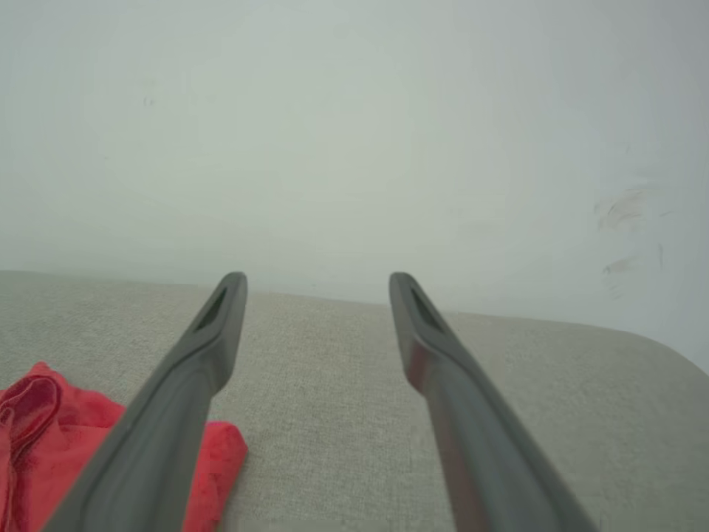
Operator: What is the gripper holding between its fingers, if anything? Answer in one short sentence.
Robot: The gripper isn't holding anything between its open fingers.
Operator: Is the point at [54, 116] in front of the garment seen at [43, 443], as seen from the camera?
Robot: nope
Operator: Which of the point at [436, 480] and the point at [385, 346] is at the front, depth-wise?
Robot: The point at [436, 480] is the nearer one.
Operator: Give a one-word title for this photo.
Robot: Gripper
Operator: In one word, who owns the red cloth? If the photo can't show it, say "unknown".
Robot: Unknown
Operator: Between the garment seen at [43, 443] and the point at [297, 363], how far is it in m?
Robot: They're about 0.197 meters apart.
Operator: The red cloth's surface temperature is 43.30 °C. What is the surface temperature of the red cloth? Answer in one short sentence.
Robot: The red cloth's surface temperature is 43.30 °C.
